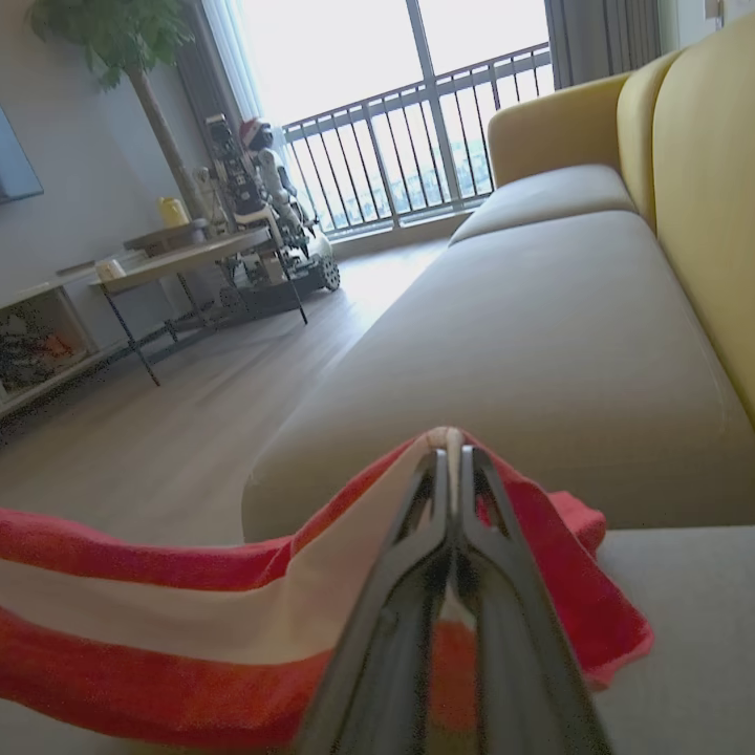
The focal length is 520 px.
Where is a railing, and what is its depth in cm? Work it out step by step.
Location: (365, 148)
Edges: (411, 84), (448, 208)
Span in pixels = √((448 − 411)² + (208 − 84)²) = 129 px
Real span ≈ 78.9 cm
Distance = focal length × real span / span in pixels = 520 × 78.9 / 129 = 318.0 cm
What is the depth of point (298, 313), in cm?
265.7
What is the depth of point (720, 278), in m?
0.594
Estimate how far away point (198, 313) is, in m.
2.759
